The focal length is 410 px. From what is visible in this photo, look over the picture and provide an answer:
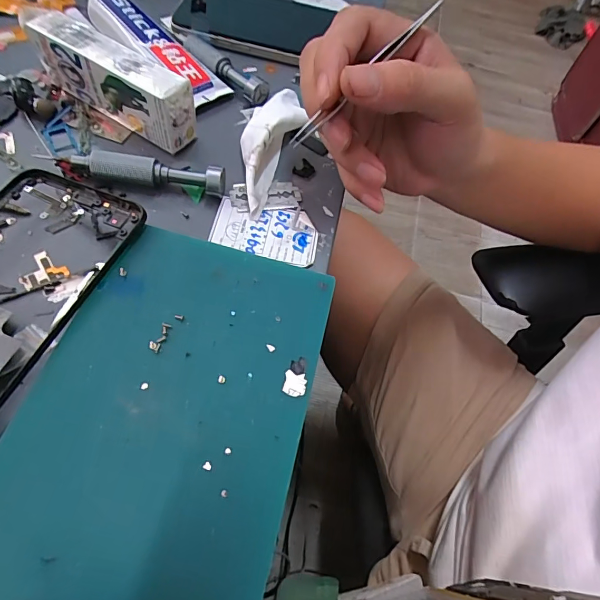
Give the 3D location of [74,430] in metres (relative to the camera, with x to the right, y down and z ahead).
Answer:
(-0.085, 0.049, 0.155)

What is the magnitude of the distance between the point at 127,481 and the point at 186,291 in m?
0.082

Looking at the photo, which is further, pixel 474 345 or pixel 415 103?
pixel 474 345

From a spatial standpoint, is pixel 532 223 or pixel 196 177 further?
pixel 532 223

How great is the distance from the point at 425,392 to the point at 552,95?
1.704 metres

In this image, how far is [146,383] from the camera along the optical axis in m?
0.168

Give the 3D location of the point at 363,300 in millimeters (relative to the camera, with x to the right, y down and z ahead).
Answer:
(71, 0, 463)

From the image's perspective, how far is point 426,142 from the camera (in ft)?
0.785

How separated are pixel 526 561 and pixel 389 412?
0.619 ft

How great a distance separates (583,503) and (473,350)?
0.608 ft

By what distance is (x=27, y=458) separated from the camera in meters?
0.150

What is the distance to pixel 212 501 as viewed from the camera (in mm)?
150

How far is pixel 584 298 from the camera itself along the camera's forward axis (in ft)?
1.279

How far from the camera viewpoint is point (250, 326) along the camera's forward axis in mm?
187

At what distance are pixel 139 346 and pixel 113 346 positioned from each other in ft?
0.035

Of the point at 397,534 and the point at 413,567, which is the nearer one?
the point at 413,567

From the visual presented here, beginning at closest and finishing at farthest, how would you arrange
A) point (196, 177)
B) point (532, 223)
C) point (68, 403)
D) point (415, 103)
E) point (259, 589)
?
point (259, 589) < point (68, 403) < point (415, 103) < point (196, 177) < point (532, 223)

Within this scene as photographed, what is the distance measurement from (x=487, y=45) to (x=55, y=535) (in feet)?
7.360

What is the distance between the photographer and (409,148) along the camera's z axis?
0.826 ft

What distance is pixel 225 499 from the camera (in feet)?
0.495

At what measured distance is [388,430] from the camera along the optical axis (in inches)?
17.62

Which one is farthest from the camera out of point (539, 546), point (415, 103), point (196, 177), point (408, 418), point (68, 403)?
point (408, 418)

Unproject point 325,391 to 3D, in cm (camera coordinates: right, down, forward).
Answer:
(5.7, 20.9, 93.8)
